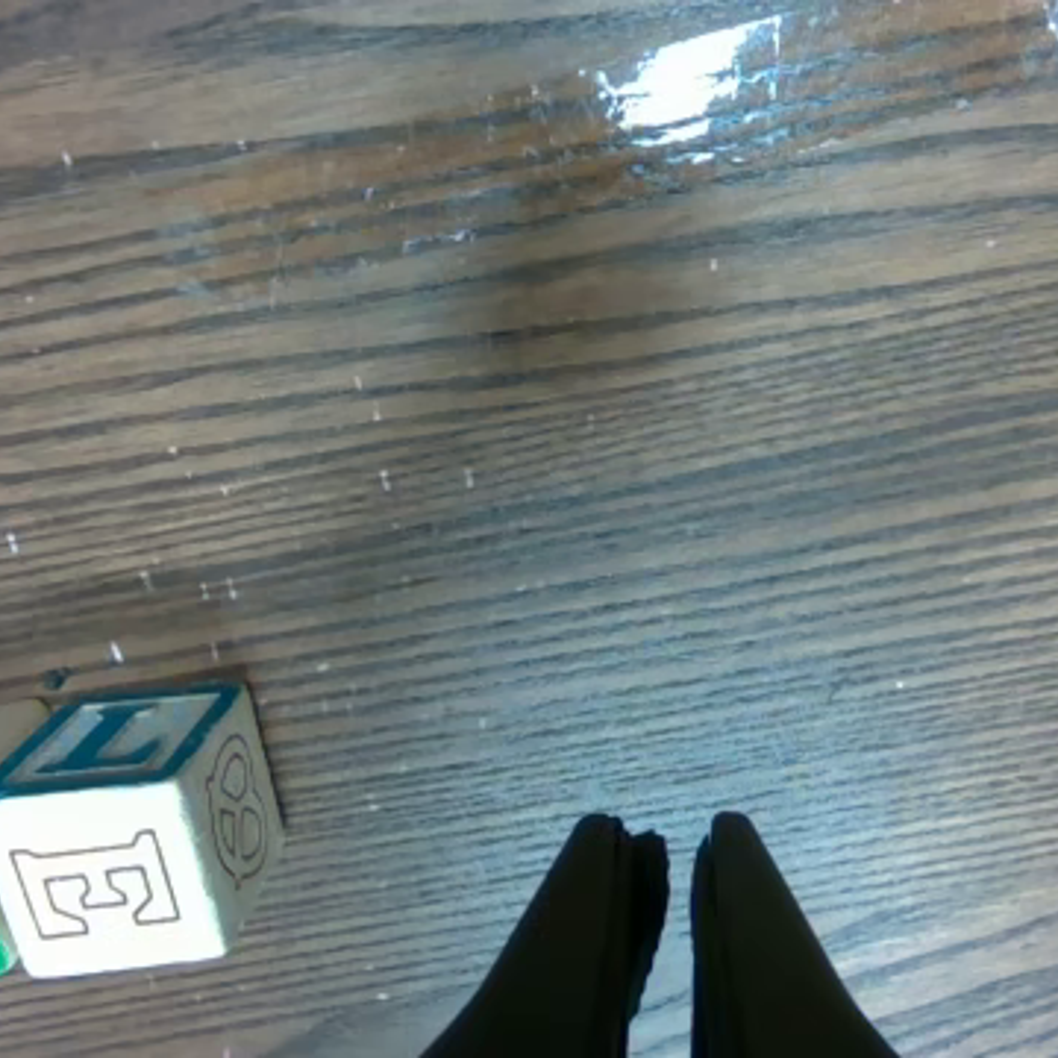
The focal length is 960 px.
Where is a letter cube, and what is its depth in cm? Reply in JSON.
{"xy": [124, 812], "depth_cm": 13.0}
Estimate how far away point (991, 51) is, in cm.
13.3
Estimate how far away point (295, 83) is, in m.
0.130
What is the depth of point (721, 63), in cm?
13.2
